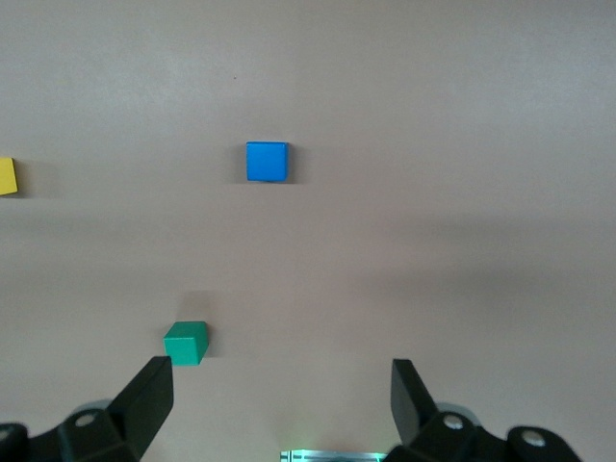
Input: What is the depth value of the blue cube seen at column 267, row 162? I need it in inches.
Output: 19
Input: Estimate the distance between the camera and the spot at pixel column 539, row 88. I need it in inches.
Output: 20
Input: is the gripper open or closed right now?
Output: the gripper is open, with its two fingers spread wide apart.
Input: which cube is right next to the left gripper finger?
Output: the green one
Input: Check if the spot at pixel column 434, row 51 is closer to camera than the spot at pixel column 189, row 411. Answer yes or no.
Output: Yes
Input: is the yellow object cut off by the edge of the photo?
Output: yes, it's partly out of view at the left edge.
Input: Please tell me the depth of the spot at pixel column 220, row 295 as seen from the camera. I need it in inches.
Output: 23
